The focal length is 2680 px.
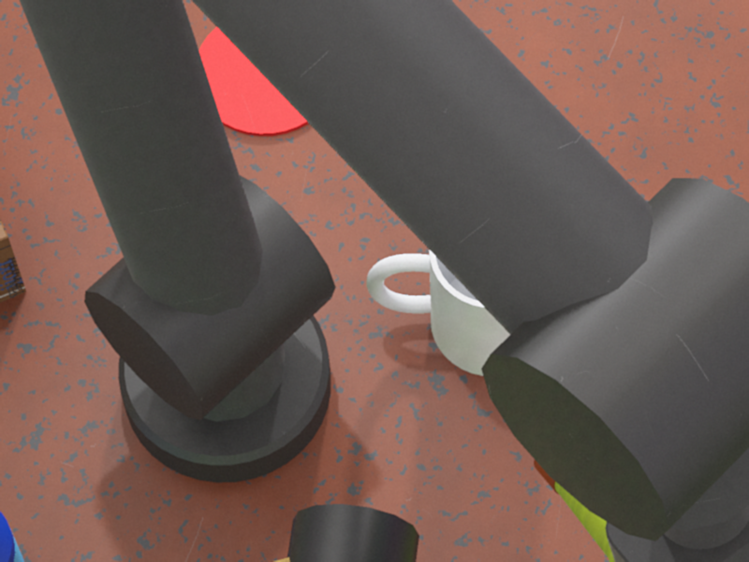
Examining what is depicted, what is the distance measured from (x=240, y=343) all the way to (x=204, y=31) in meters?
0.32

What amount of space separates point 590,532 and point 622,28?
0.49 m

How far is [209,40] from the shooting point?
1.68 m

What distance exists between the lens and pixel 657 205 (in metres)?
1.00

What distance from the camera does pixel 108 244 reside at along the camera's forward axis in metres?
1.62

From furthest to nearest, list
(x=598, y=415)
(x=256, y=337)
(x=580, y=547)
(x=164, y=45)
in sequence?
(x=580, y=547), (x=256, y=337), (x=164, y=45), (x=598, y=415)

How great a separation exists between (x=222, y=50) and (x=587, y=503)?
711mm

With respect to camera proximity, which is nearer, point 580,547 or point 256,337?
point 256,337

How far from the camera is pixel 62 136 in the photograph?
5.425 feet

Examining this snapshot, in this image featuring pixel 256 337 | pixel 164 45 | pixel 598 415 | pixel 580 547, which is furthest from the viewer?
pixel 580 547

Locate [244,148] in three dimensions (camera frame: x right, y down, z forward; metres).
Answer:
(-0.080, -0.081, 1.646)

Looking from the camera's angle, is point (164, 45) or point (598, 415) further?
point (164, 45)

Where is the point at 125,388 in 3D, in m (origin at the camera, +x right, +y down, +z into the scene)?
(-0.143, 0.062, 1.541)

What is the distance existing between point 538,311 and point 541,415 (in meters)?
0.04

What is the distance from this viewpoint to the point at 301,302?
1445 mm

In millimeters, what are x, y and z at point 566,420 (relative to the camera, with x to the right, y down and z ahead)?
(70, 51, 975)

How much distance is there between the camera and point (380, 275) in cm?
152.7

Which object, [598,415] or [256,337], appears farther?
[256,337]

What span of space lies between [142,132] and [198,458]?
0.30 meters

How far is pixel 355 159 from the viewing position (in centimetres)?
100.7

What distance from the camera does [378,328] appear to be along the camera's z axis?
1.59 metres

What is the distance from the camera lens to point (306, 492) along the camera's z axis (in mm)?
1547

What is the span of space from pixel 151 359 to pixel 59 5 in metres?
0.30
